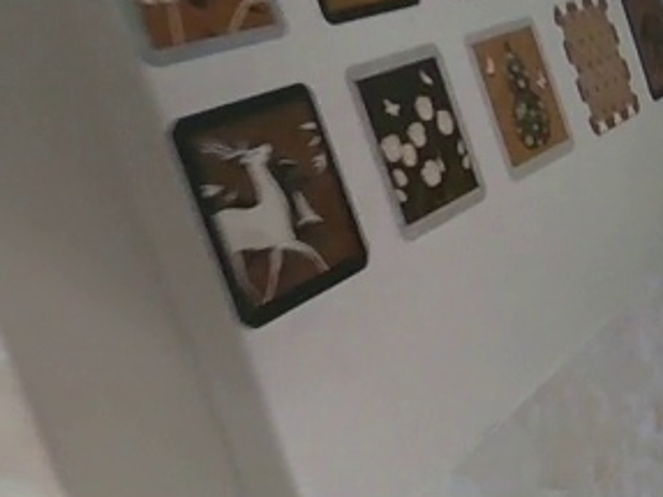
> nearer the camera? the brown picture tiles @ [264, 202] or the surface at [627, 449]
The brown picture tiles @ [264, 202], I think.
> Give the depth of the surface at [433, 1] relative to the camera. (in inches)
About 8.8 in from the camera.
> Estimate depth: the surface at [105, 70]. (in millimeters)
It's about 156 mm away.
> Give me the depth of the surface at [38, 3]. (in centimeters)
Looks like 16.3 cm.
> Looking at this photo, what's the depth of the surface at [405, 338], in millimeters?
I'd say 190 mm.
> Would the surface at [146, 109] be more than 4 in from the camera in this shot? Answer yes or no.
yes
